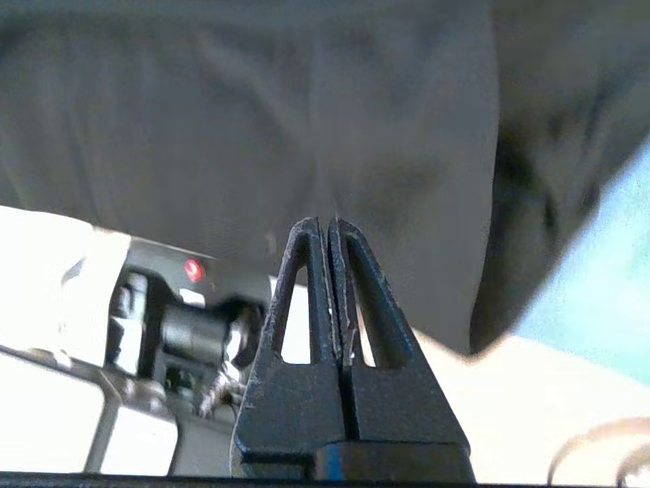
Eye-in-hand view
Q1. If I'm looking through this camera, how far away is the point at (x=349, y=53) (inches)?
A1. I'd estimate 9.6 in.

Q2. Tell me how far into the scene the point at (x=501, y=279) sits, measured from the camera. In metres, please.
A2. Depth: 0.251 m.

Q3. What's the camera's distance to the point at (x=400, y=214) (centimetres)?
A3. 24.6 cm or so.

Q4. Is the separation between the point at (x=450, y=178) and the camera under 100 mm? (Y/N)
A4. N

